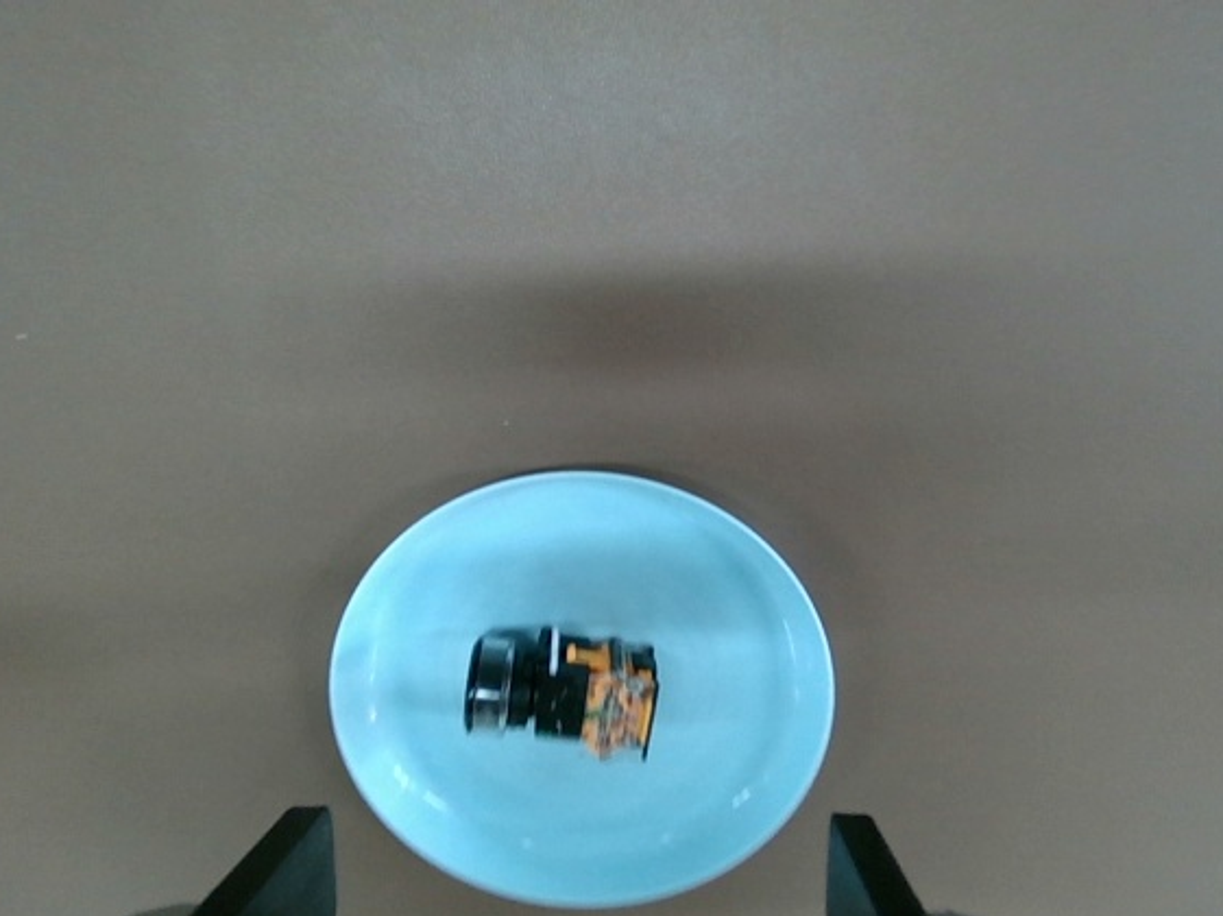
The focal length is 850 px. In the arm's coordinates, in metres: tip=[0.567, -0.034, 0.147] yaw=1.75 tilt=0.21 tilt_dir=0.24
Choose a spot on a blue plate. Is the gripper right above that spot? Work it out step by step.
Blue plate: at (591, 555)
Going straight down, the gripper lands at: (603, 561)
Error right in the picture: about -0.004 m
Error up in the picture: about 0.003 m
Picture right, in the arm's axes = (cos(yaw), sin(yaw)) = (cos(1.75), sin(1.75)) = (-0.178, 0.984)
Picture up, in the arm's axes = (-sin(yaw), cos(yaw)) = (-0.984, -0.178)
Move = error right * picture right + error up * picture up = -0.004 * (-0.178, 0.984) + 0.003 * (-0.984, -0.178) = (-0.002, -0.004) m
New position = tip + move = (0.567, -0.034) + (-0.002, -0.004) = (0.565, -0.038) m
Length of the move = sqrt((-0.002)^2 + (-0.004)^2) = 0.004 m
Lined up (within 0.02 m)? 0.004 < 0.02, so yes
